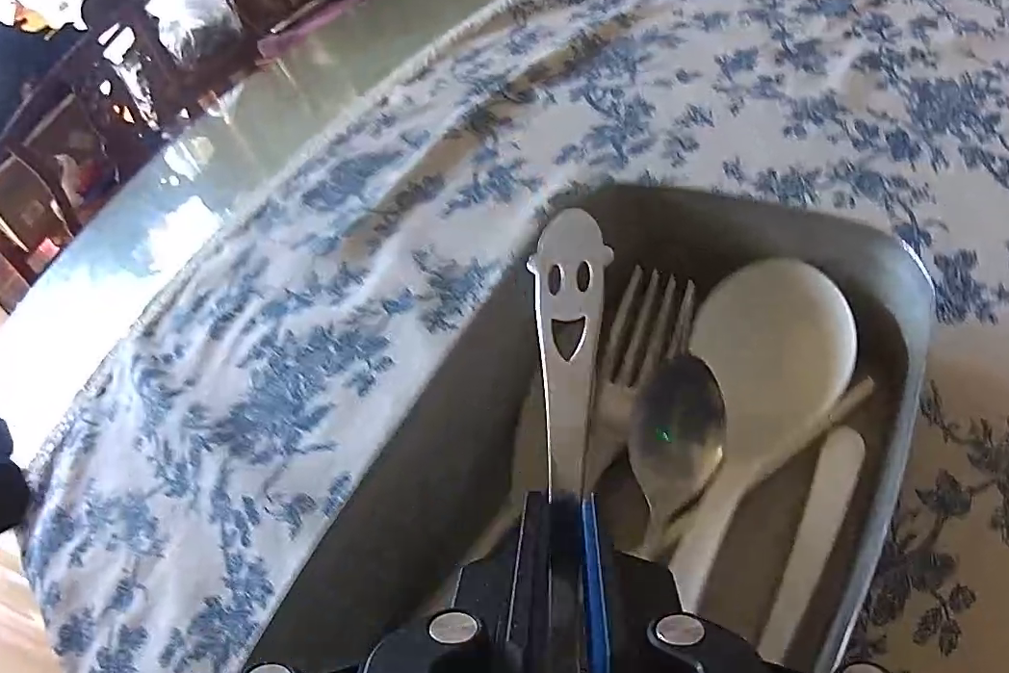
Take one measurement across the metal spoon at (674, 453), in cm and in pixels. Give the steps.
Physical span ≈ 5.4 cm
Endpoints: (666, 536), (685, 354)
Span in the image = sqrt((685 - 666)^2 + (536 - 354)^2) = 183 px
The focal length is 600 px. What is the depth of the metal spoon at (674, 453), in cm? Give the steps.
Distance = focal length * physical span / span in the image = 600 * 5.4 / 183 = 17.7 cm
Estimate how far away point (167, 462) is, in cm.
24.6
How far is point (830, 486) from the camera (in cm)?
15.8
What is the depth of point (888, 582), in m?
0.145
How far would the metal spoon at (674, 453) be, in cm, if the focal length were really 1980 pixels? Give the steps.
Distance = focal length * physical span / span in the image = 1980 * 5.4 / 183 = 58.4 cm
